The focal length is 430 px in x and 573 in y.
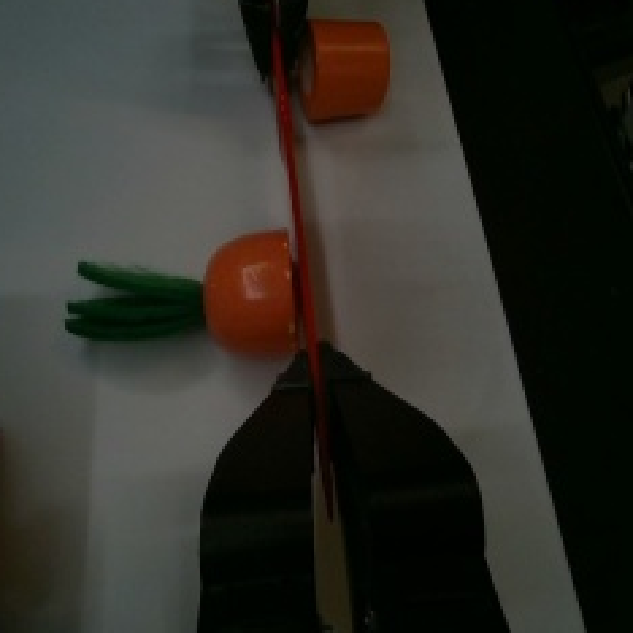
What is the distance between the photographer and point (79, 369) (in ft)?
0.501

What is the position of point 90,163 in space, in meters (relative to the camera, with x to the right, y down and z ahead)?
(-0.095, -0.048, 0.174)

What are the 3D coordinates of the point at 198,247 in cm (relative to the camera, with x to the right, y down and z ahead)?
(-4.8, -2.1, 17.3)

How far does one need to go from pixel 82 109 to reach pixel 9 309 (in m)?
0.073

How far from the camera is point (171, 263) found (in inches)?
6.66

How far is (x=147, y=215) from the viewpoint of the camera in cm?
17.2

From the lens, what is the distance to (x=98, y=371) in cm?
15.3

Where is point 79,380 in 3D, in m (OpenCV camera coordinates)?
(-0.086, 0.017, 0.152)

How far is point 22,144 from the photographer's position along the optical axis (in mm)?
172

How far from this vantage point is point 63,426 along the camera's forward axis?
0.147 m

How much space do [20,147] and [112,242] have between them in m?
0.051

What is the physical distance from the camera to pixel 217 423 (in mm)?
154

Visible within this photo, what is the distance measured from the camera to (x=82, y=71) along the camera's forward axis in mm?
186

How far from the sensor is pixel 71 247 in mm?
164

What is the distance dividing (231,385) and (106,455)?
4.6 centimetres
